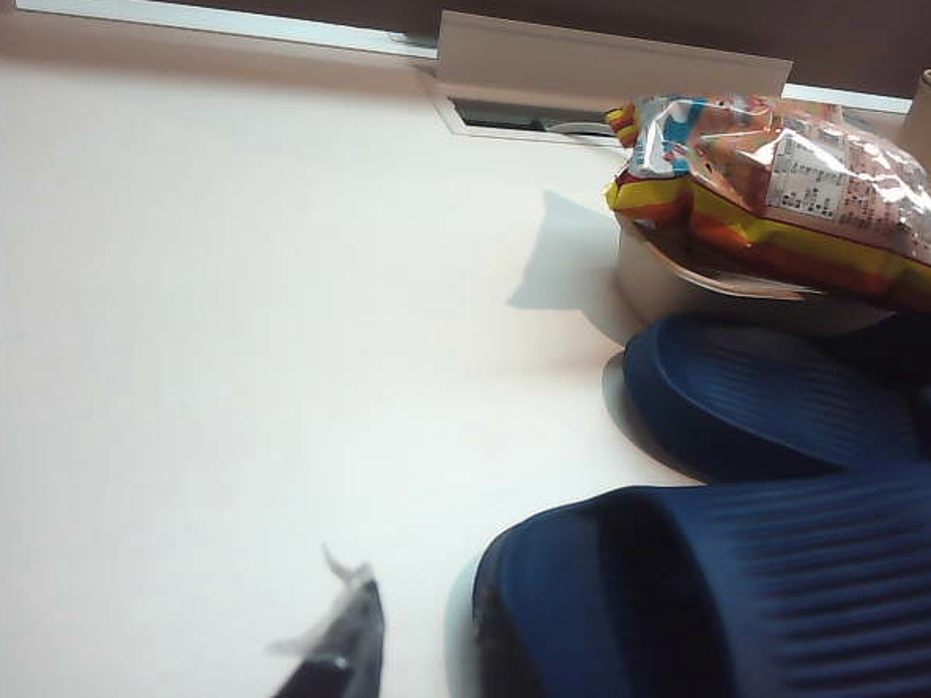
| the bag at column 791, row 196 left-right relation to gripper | right |
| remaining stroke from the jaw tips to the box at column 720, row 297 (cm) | 23.6 |
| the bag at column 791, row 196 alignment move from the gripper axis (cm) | right by 13.9, down by 2.7 |
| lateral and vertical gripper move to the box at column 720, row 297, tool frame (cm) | right by 11.2, down by 7.3 |
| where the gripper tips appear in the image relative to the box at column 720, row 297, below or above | below |
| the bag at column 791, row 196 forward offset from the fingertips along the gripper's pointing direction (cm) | 24.5 |
